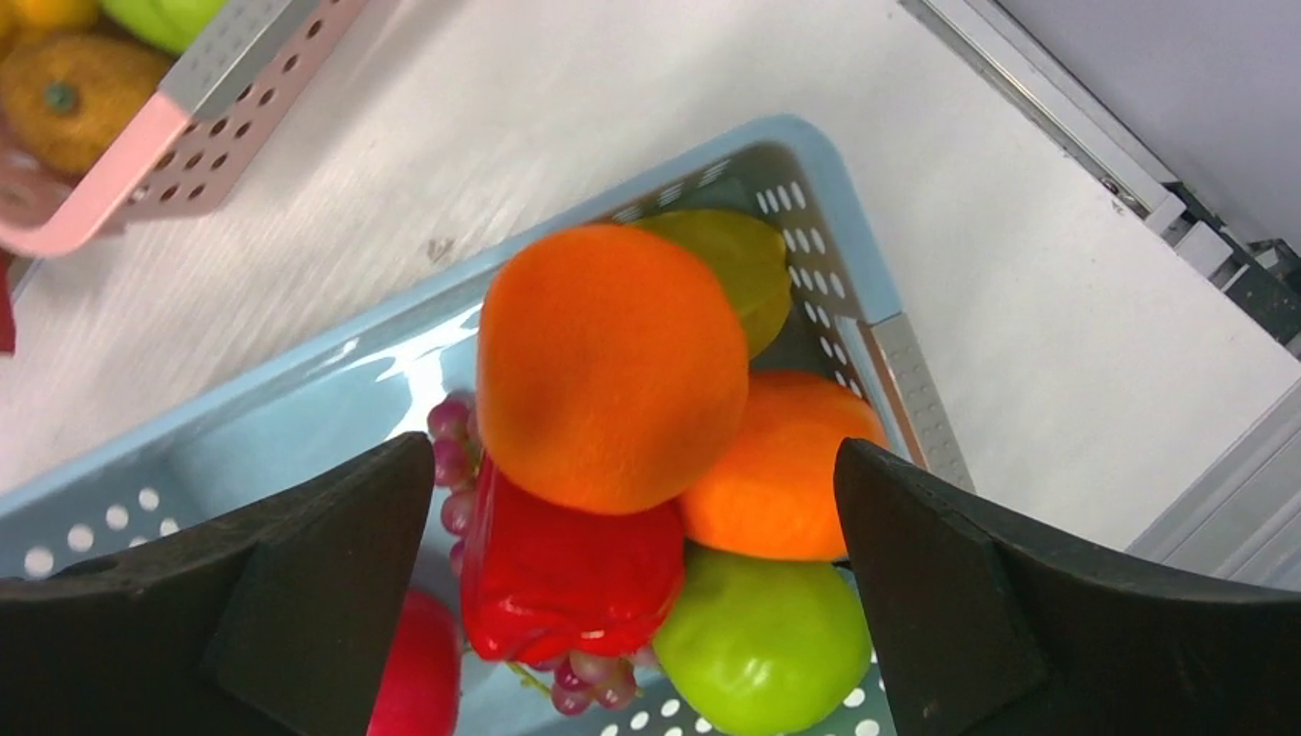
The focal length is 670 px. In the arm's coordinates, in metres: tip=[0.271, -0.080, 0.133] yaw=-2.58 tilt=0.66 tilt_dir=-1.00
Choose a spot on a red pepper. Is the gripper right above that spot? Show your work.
Red pepper: pixel (565, 580)
Spot straight below the gripper: (632, 446)
Gap right in the image ≈ -0.020 m
Gap up in the image ≈ -0.050 m
Image right, in the arm's axes = (cos(yaw), sin(yaw)) = (cos(-2.58), sin(-2.58)) = (-0.846, -0.533)
Image up, in the arm's axes = (-sin(yaw), cos(yaw)) = (0.533, -0.846)
Move = gap right × image right + gap up × image up = -0.020 × (-0.846, -0.533) + (-0.050) × (0.533, -0.846) = (-0.010, 0.053) m
Target = tip + move = (0.271, -0.080) + (-0.010, 0.053) = (0.261, -0.027) m
Length of the move = √((-0.010)² + 0.053²) = 0.054 m
Lined up (within 0.02 m)? 0.054 ≥ 0.02, so no
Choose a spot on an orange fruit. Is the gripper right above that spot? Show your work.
Orange fruit: pixel (611, 365)
Spot straight below the gripper: (632, 446)
Gap right in the image ≈ -0.004 m
Gap up in the image ≈ 0.018 m
Image right, in the arm's axes = (cos(yaw), sin(yaw)) = (cos(-2.58), sin(-2.58)) = (-0.846, -0.533)
Image up, in the arm's axes = (-sin(yaw), cos(yaw)) = (0.533, -0.846)
Move = gap right × image right + gap up × image up = -0.004 × (-0.846, -0.533) + 0.018 × (0.533, -0.846) = (0.013, -0.013) m
Target = tip + move = (0.271, -0.080) + (0.013, -0.013) = (0.284, -0.093) m
Length of the move = √(0.013² + (-0.013)²) = 0.018 m
Lined up (within 0.02 m)? 0.018 < 0.02, so yes
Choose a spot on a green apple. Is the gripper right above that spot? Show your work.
Green apple: pixel (760, 644)
Spot straight below the gripper: (632, 446)
Gap right in the image ≈ 0.041 m
Gap up in the image ≈ -0.086 m
Image right, in the arm's axes = (cos(yaw), sin(yaw)) = (cos(-2.58), sin(-2.58)) = (-0.846, -0.533)
Image up, in the arm's axes = (-sin(yaw), cos(yaw)) = (0.533, -0.846)
Move = gap right × image right + gap up × image up = 0.041 × (-0.846, -0.533) + (-0.086) × (0.533, -0.846) = (-0.081, 0.051) m
Target = tip + move = (0.271, -0.080) + (-0.081, 0.051) = (0.190, -0.029) m
Length of the move = √((-0.081)² + 0.051²) = 0.096 m
Lined up (within 0.02 m)? 0.096 ≥ 0.02, so no
